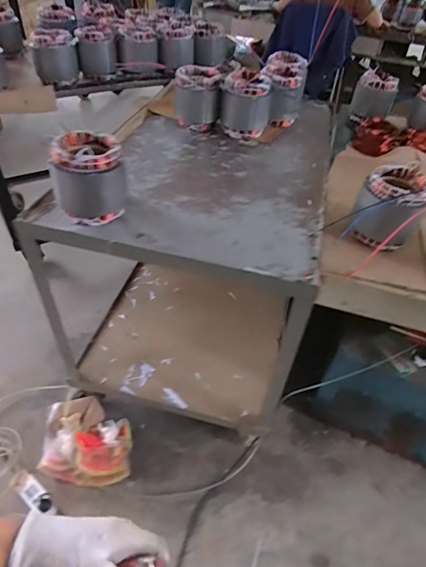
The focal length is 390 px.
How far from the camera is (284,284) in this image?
1587mm

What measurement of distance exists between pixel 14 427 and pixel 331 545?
116.6 centimetres

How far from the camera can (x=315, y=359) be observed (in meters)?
1.311

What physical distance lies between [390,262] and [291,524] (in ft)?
2.915

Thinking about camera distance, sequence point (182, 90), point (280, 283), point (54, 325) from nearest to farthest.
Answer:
point (54, 325) < point (182, 90) < point (280, 283)

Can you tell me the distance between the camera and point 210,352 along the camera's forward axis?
1.519 m

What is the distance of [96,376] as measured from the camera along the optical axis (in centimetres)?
134.9

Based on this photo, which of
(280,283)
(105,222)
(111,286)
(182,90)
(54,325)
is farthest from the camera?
(111,286)

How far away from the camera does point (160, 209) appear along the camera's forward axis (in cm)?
98.7

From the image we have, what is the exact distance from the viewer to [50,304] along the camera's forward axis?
116.9 centimetres

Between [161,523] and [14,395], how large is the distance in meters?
0.739

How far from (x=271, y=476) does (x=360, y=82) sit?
1.595 m

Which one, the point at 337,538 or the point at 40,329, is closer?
the point at 337,538

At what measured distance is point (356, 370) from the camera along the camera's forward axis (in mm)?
1249

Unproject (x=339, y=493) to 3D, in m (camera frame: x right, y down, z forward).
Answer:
(0.430, 0.716, 1.343)

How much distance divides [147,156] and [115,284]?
0.754m

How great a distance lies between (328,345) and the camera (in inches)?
51.14

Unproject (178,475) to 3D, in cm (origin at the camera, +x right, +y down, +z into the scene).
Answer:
(-11.8, 65.6, 134.8)

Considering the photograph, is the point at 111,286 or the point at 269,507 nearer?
the point at 269,507

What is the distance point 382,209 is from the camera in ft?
3.016

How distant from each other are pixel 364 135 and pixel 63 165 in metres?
1.200

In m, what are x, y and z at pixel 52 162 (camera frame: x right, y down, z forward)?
(-0.348, -0.263, 0.853)

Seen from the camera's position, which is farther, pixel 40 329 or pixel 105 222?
pixel 40 329
